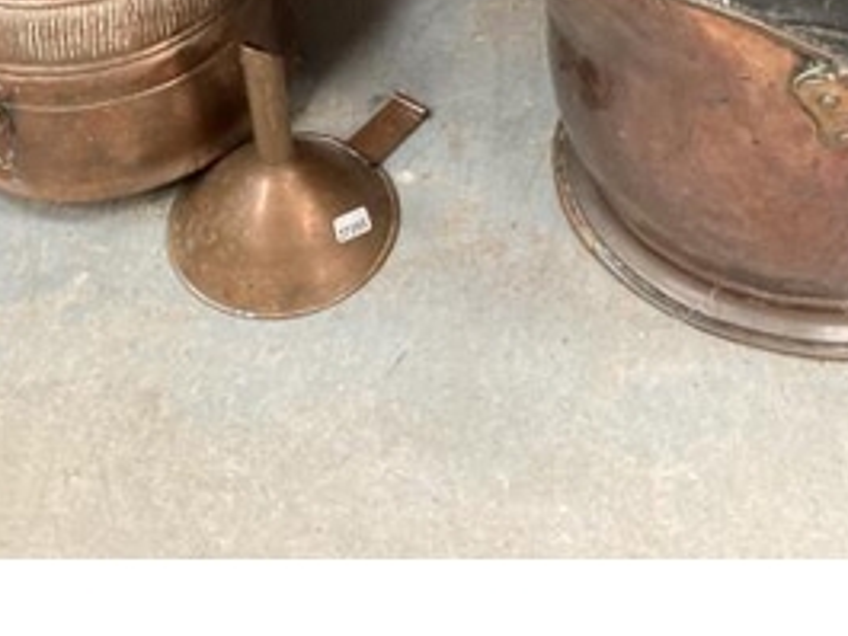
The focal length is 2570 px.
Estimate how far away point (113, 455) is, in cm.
126.7
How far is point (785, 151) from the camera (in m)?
1.18
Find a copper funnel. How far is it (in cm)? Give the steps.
Location: (289, 206)
Edge pixels: (203, 298), (395, 97)
Span in pixels = √((395 − 203)² + (298 − 97)²) = 278 px
Actual span ≈ 14.4 cm
Depth = focal length × actual span / span in pixels = 2570 × 14.4 / 278 = 133.1 cm
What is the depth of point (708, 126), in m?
1.19
